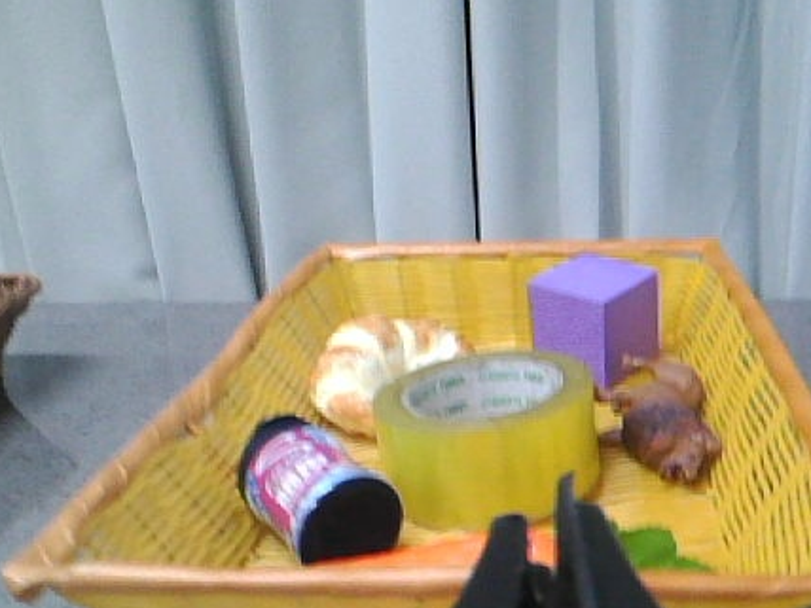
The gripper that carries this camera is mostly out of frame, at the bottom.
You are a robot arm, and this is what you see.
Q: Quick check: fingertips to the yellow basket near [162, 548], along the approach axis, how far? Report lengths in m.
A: 0.218m
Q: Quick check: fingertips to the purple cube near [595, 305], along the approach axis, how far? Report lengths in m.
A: 0.420m
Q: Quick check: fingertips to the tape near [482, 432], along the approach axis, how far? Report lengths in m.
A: 0.273m
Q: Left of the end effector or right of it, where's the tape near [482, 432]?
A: left
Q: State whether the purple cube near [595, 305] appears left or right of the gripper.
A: right
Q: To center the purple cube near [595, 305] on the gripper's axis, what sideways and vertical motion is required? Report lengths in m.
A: right 0.031m, then down 0.110m
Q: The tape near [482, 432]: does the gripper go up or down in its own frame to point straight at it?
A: down
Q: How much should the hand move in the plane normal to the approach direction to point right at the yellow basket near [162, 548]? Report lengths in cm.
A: left 15.1cm, then down 14.2cm
